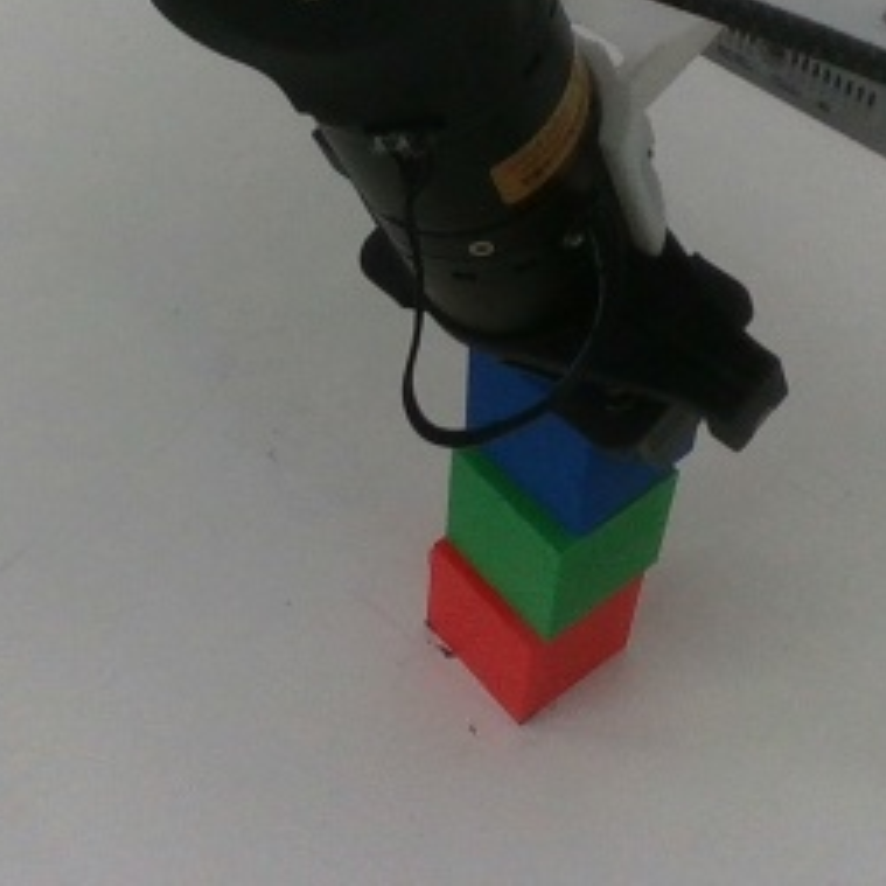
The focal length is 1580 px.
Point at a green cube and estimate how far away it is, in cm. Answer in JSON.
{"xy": [551, 569], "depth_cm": 46.4}
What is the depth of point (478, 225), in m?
0.332
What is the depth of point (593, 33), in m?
0.349
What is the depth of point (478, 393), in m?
0.454
